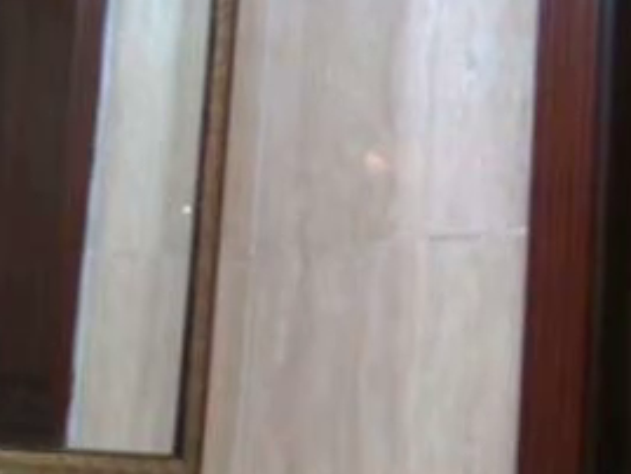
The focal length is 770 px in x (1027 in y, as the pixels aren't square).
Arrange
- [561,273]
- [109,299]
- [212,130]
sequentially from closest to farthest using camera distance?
[561,273]
[212,130]
[109,299]

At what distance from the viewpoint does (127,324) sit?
1.122 metres

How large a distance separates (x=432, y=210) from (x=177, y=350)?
392 millimetres

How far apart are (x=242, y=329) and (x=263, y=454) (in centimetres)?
12.8

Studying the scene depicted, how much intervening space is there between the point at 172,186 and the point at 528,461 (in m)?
0.595

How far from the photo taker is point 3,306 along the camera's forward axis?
1.421m

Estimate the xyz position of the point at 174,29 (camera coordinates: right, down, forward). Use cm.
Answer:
(-21.8, -23.6, 117.4)

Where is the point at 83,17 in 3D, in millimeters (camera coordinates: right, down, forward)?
(-398, -280, 1292)

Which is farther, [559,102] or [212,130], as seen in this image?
[212,130]

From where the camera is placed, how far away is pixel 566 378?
758 mm

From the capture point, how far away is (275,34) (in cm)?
105.9

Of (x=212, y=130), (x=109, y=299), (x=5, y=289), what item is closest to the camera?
(x=212, y=130)

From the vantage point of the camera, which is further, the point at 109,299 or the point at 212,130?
the point at 109,299

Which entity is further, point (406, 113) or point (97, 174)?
point (97, 174)

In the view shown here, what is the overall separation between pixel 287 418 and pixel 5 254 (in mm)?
767

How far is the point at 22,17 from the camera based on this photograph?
4.972 feet

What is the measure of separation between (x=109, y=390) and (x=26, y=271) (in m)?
0.388

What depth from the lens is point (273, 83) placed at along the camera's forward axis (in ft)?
3.443

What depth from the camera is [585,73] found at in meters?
0.800

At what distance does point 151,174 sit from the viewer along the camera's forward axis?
115.3 centimetres

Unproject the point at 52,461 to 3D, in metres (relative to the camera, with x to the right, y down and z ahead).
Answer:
(-0.264, 0.168, 0.730)

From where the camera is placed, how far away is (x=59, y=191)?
1.341 meters

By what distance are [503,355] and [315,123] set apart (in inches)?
13.13
